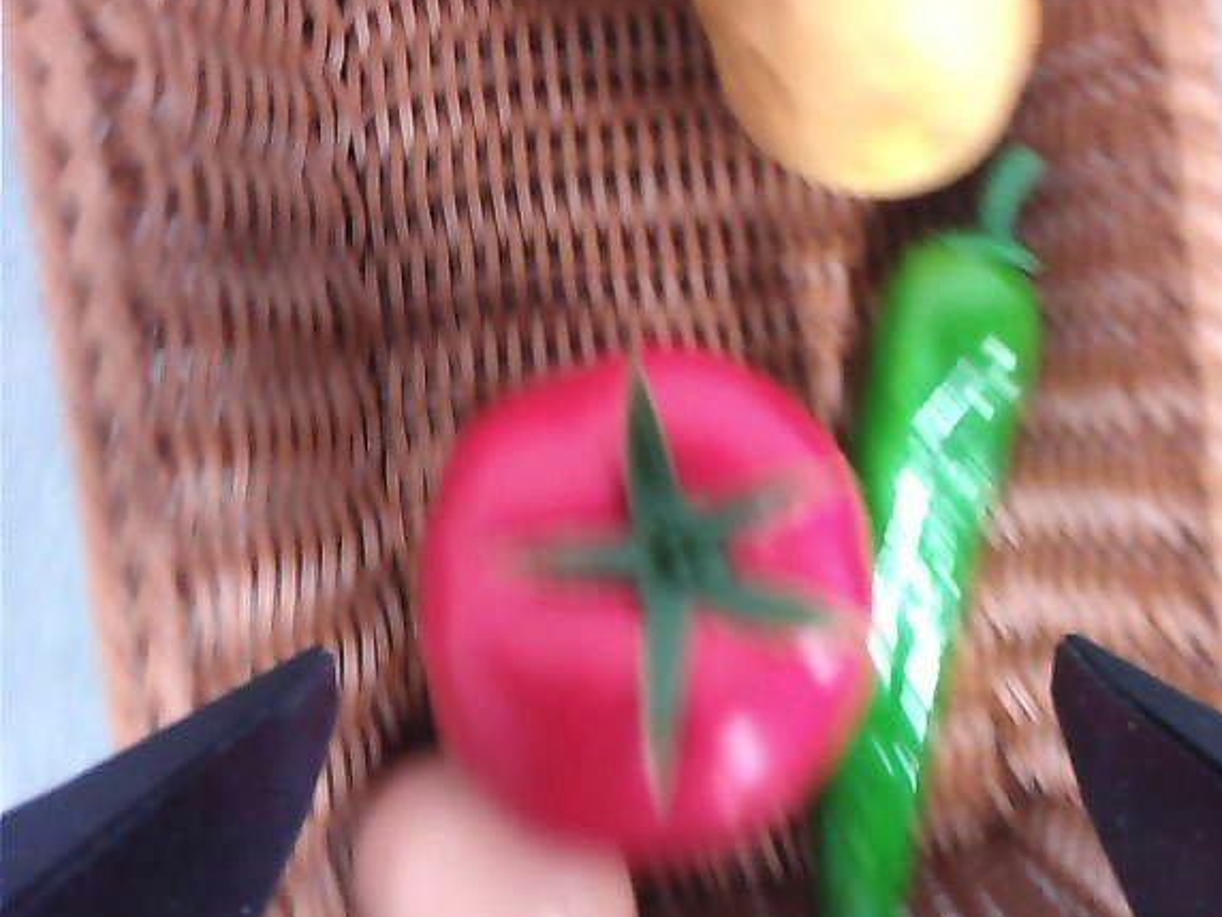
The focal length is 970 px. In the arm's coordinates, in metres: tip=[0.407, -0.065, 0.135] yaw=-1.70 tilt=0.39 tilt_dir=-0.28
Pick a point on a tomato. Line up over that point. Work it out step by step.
Tomato: pixel (641, 597)
Going straight down, the gripper lands at: (698, 638)
Offset right in the image ≈ -0.009 m
Offset up in the image ≈ 0.006 m
Image right, in the arm's axes = (cos(yaw), sin(yaw)) = (cos(-1.70), sin(-1.70)) = (-0.129, -0.992)
Image up, in the arm's axes = (-sin(yaw), cos(yaw)) = (0.992, -0.129)
Move = offset right · image right + offset up · image up = -0.009 · (-0.129, -0.992) + 0.006 · (0.992, -0.129) = (0.007, 0.008) m
Target = tip + move = (0.407, -0.065) + (0.007, 0.008) = (0.414, -0.057) m
Distance to move = √(0.007² + 0.008²) = 0.011 m
Already lined up (within 0.02 m)? 0.011 < 0.02, so yes
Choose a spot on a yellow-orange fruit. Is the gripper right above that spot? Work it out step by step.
Yellow-orange fruit: pixel (866, 37)
Going straight down, the gripper lands at: (698, 638)
Offset right in the image ≈ 0.031 m
Offset up in the image ≈ 0.099 m
Image right, in the arm's axes = (cos(yaw), sin(yaw)) = (cos(-1.70), sin(-1.70)) = (-0.129, -0.992)
Image up, in the arm's axes = (-sin(yaw), cos(yaw)) = (0.992, -0.129)
Move = offset right · image right + offset up · image up = 0.031 · (-0.129, -0.992) + 0.099 · (0.992, -0.129) = (0.094, -0.044) m
Target = tip + move = (0.407, -0.065) + (0.094, -0.044) = (0.501, -0.109) m
Distance to move = √(0.094² + (-0.044)²) = 0.104 m
Lined up (within 0.02 m)? 0.104 ≥ 0.02, so no
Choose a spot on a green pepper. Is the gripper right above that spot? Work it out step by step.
Green pepper: pixel (930, 541)
Going straight down, the gripper lands at: (698, 638)
Offset right in the image ≈ 0.049 m
Offset up in the image ≈ 0.010 m
Image right, in the arm's axes = (cos(yaw), sin(yaw)) = (cos(-1.70), sin(-1.70)) = (-0.129, -0.992)
Image up, in the arm's axes = (-sin(yaw), cos(yaw)) = (0.992, -0.129)
Move = offset right · image right + offset up · image up = 0.049 · (-0.129, -0.992) + 0.010 · (0.992, -0.129) = (0.004, -0.050) m
Target = tip + move = (0.407, -0.065) + (0.004, -0.050) = (0.411, -0.115) m
Distance to move = √(0.004² + (-0.050)²) = 0.050 m
Lined up (within 0.02 m)? 0.050 ≥ 0.02, so no
